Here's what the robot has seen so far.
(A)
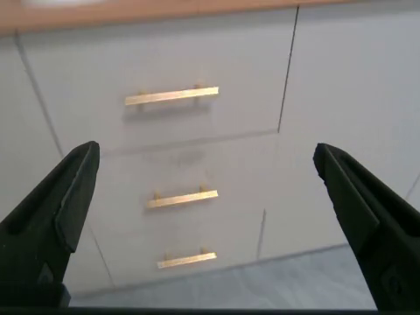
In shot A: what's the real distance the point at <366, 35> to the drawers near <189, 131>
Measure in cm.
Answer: 36.3cm.
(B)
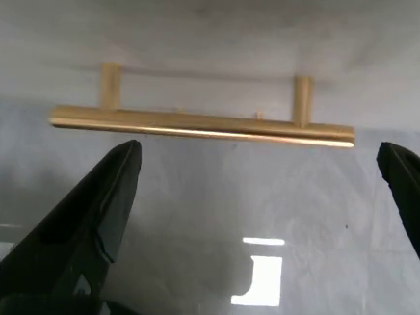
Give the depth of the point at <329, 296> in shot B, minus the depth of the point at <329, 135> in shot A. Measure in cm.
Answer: -9.8cm.
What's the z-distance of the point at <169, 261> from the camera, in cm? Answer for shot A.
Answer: 78.6cm.
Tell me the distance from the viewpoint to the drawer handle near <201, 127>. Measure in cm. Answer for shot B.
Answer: 17.0cm.
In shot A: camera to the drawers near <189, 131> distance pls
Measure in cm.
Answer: 54.6cm.
